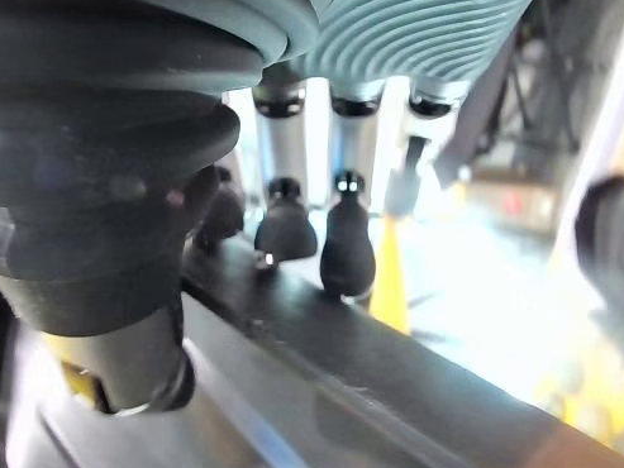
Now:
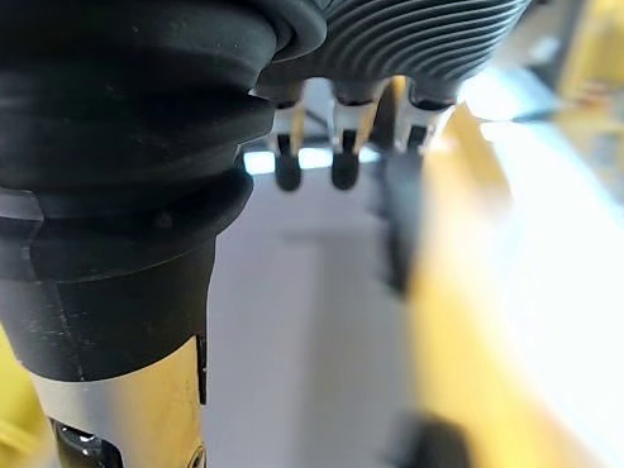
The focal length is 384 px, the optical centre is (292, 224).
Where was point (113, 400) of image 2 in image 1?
on the gripper
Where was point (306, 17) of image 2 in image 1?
on the gripper
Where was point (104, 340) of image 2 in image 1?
on the gripper
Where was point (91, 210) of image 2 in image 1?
on the gripper
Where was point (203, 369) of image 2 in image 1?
on the gripper
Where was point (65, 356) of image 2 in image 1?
on the gripper
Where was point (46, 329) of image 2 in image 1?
on the gripper
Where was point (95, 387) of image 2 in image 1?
on the gripper
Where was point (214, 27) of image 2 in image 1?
on the gripper
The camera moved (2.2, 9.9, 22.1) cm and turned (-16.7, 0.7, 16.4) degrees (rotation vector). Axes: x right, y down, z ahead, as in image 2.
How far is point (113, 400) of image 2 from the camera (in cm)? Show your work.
Same point in image 1: it moves with the camera, so can't triangulate
Depth by eye ≈ 7.1 cm
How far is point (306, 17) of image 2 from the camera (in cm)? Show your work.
Same point in image 1: it moves with the camera, so can't triangulate
Depth by eye ≈ 6.1 cm
